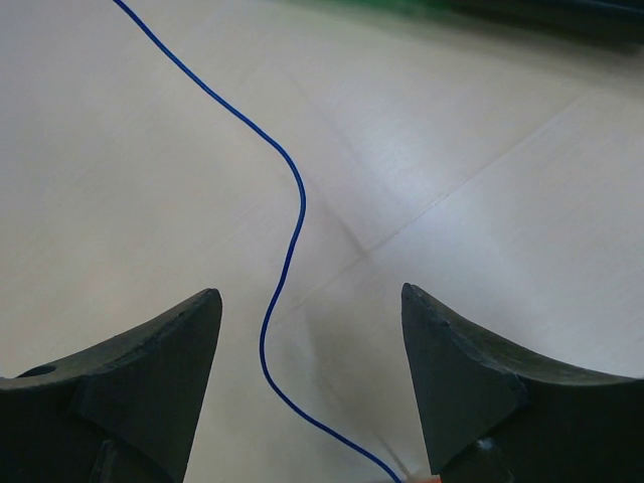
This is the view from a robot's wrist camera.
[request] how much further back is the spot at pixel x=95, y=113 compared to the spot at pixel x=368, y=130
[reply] 3.5 inches
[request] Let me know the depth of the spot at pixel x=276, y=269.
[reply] 7.9 inches
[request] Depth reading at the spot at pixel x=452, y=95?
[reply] 7.4 inches
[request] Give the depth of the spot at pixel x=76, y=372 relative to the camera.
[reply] 2.8 inches
